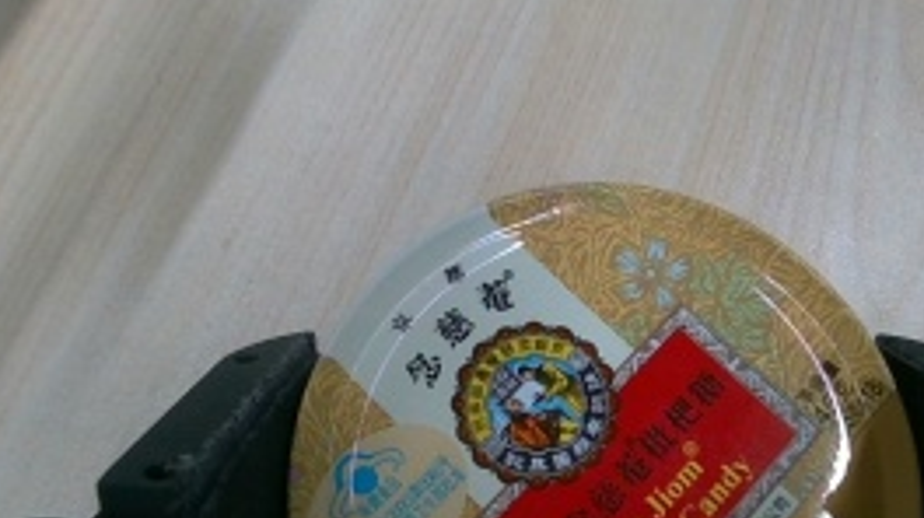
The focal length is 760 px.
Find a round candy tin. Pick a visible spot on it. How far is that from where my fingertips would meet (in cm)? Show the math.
Where the fingertips would meet: pixel (590, 383), depth ≈ 11.4 cm
Round candy tin: pixel (610, 498), depth ≈ 7.8 cm
Ahead = object depth - fingertip depth = 7.8 - 11.4 = -3.6 cm
Right of the fingertips ≈ -0.1 cm
Down from the fingertips ≈ 0.9 cm
Distance = √(ahead² + right² + down²) = √((-3.6)² + (-0.1)² + 0.9²) = 3.7 cm
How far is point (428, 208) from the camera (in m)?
0.125
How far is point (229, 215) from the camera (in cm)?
12.3
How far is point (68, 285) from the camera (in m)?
0.118
